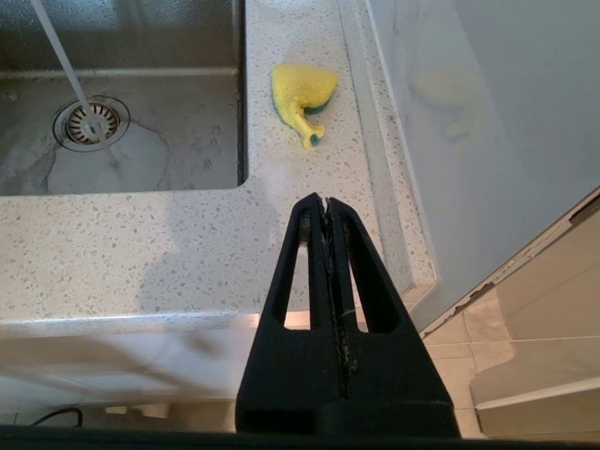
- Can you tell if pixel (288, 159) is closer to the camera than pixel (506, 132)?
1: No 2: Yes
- 1
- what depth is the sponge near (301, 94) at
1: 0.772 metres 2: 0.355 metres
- 2
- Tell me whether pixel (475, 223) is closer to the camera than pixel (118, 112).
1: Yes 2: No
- 1
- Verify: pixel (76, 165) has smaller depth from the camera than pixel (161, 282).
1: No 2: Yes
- 1
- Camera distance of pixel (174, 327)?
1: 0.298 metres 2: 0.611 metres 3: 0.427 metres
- 1
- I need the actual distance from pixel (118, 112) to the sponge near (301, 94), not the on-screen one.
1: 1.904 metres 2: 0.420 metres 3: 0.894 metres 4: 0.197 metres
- 2
